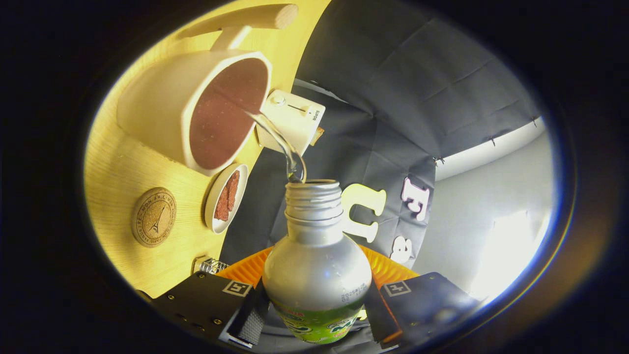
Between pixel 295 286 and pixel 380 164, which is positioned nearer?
pixel 295 286

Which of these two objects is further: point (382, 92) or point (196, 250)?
point (382, 92)

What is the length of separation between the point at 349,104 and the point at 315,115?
731 millimetres

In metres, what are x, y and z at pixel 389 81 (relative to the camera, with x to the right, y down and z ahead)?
(0.428, -0.705, 0.711)

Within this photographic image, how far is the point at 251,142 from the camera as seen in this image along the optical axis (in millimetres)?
430

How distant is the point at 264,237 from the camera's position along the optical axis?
1.961 ft

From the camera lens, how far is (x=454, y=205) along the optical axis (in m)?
1.513

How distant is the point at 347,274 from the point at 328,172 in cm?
70.3

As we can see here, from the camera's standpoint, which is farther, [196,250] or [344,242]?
[196,250]

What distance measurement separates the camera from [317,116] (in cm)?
34.4

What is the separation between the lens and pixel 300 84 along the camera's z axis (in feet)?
2.750

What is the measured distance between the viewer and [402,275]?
0.253 feet

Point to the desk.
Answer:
(118, 172)

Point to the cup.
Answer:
(196,108)

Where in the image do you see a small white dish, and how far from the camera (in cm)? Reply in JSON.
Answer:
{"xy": [226, 198], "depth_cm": 31.0}

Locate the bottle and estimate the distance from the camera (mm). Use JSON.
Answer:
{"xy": [317, 275], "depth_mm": 66}

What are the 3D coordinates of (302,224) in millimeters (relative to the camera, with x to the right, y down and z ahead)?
(-7, 23, 74)

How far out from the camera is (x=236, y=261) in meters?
0.528

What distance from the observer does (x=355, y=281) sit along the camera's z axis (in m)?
0.068

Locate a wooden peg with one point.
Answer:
(245, 19)

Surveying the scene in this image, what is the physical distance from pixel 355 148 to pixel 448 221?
174.6 cm

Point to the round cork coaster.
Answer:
(154, 217)

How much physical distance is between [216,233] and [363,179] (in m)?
0.741
